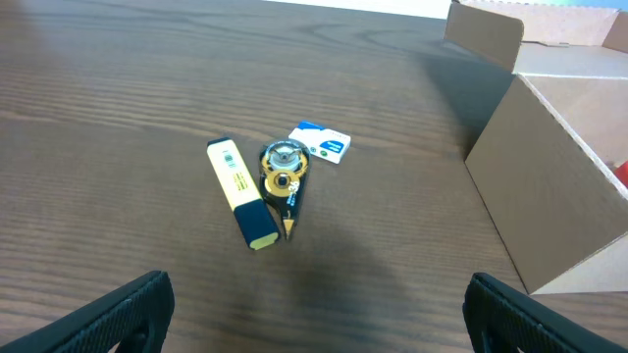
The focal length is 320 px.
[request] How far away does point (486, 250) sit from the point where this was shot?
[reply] 25.2 centimetres.
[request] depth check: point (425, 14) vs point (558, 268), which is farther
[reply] Point (425, 14).
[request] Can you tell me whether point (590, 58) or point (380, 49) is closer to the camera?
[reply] Point (590, 58).
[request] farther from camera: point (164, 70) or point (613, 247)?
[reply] Point (164, 70).
